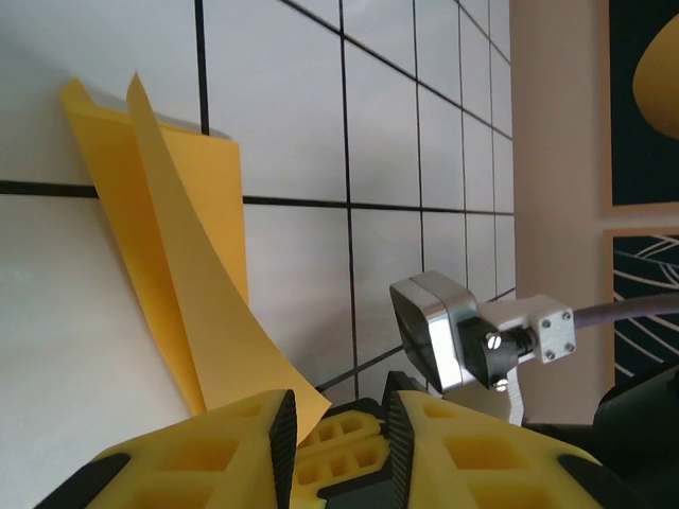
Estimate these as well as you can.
Is the camera more than 15 inches away from the silver-faced block located at <440, 334>? Return a boolean.
Answer: False
Give me the range from the camera to the point at <115, 300>. A rough figure will do.
Answer: Roughly 6 inches.
nearer the camera? the point at <625, 297> or the point at <134, 370>
Answer: It's the point at <134, 370>.
Estimate the camera's range to the point at <121, 147>. A rough figure will do.
Answer: Estimated at 5 inches.
How far does the camera sit from the point at <80, 53>? A rough figure will do.
Answer: 5 inches.
Distance from camera: which is greater, the point at <641, 237> or the point at <498, 441>?
Answer: Probably the point at <641, 237>.
Distance, the silver-faced block located at <440, 334> to the point at <121, 147>? A rough figure will do.
Answer: 5 inches or so.
